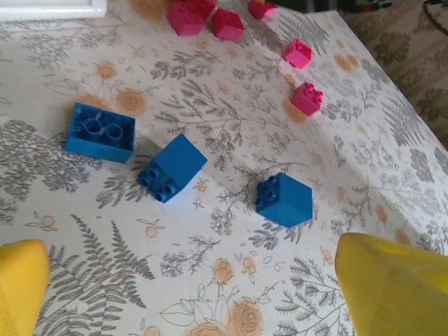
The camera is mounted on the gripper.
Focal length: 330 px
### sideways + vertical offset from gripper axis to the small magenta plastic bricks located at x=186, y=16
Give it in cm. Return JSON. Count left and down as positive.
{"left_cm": 0.1, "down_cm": -2.6}

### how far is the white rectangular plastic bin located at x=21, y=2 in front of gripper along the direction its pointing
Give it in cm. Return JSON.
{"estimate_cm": 19.6}

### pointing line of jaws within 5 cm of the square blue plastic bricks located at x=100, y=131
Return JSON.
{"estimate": false}

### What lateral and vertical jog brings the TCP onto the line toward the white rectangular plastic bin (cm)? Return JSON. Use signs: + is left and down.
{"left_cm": 12.6, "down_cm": -5.1}

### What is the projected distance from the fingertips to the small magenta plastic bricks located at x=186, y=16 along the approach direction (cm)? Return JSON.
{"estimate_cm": 31.7}

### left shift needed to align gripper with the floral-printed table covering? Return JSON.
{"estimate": true}

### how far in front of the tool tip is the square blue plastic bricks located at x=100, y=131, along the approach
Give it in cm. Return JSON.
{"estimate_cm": 15.0}

